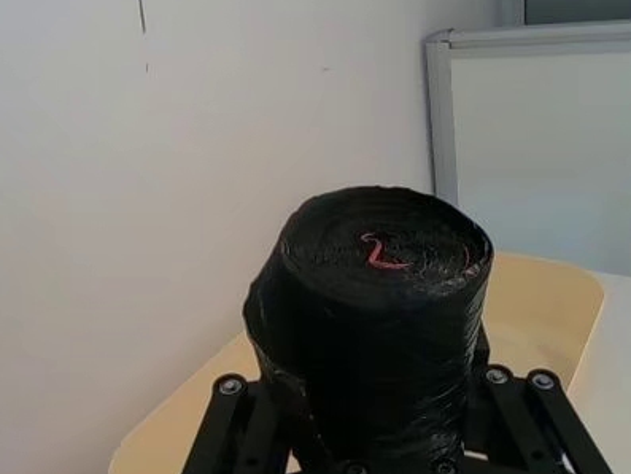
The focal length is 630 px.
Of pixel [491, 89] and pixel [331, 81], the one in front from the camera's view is pixel [331, 81].
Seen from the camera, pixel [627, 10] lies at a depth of 0.98 metres.
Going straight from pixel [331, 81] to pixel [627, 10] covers 0.62 metres.
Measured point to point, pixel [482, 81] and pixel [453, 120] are 0.06 metres apart.
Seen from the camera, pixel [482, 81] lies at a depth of 0.81 metres.
